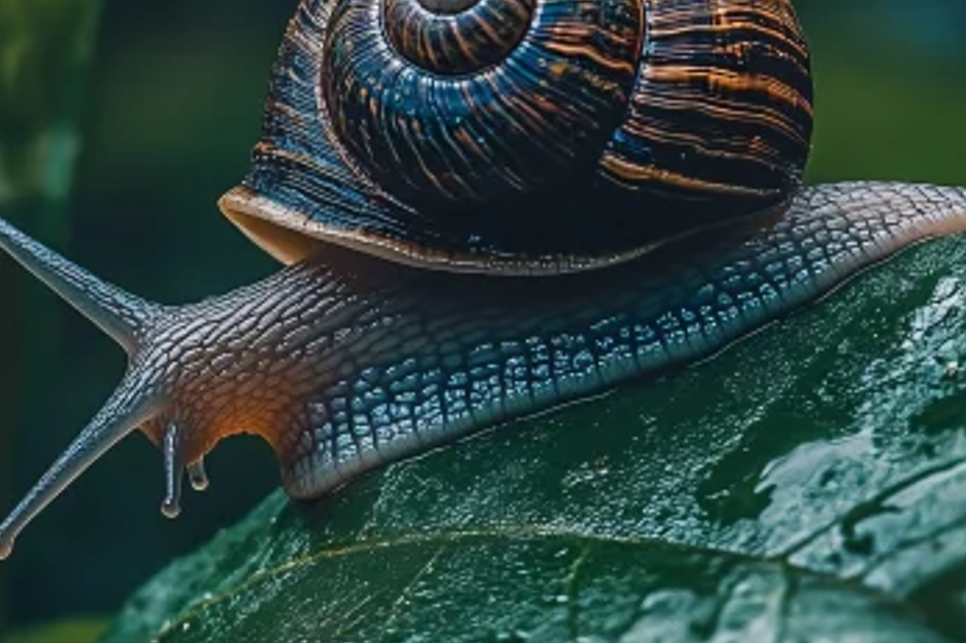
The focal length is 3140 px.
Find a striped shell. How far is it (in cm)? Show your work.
Position in the image: (530, 82)
Opposite edges: (263, 126), (797, 32)
Size in the image = √((797 − 263)² + (126 − 32)²) = 542 px
Physical size ≈ 3.0 cm
Depth = focal length × physical size / size in the image = 3140 × 3.0 / 542 = 17.4 cm
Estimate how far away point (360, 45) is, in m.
0.176
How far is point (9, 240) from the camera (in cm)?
17.3
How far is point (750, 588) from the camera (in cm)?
13.6
